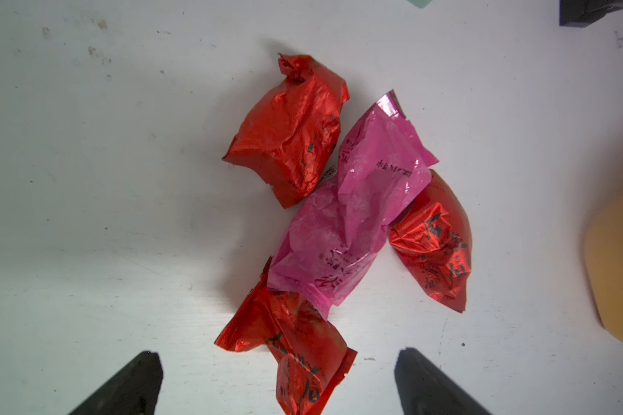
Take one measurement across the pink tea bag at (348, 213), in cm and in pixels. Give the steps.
Real size ≈ 11.5 cm
Edge pixels: (294, 291), (412, 124)
Size in the image = √((412 − 294)² + (291 − 124)²) = 204 px
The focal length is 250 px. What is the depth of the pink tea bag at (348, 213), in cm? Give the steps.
Depth = focal length × real size / size in the image = 250 × 11.5 / 204 = 14.1 cm
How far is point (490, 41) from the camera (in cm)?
19.5
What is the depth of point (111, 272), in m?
0.147
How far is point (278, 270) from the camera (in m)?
0.142
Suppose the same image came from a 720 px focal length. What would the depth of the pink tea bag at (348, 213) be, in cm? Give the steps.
Depth = focal length × real size / size in the image = 720 × 11.5 / 204 = 40.6 cm
